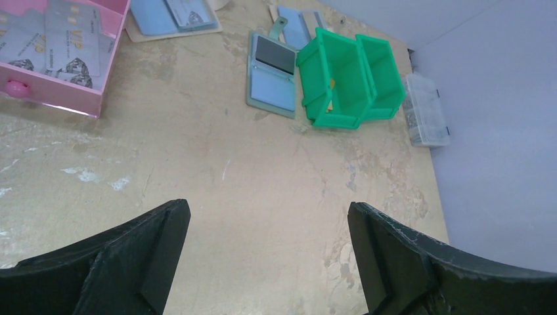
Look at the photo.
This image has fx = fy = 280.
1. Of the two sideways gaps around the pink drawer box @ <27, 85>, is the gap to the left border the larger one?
No
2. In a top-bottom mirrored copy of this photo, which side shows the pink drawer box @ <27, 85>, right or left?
Left
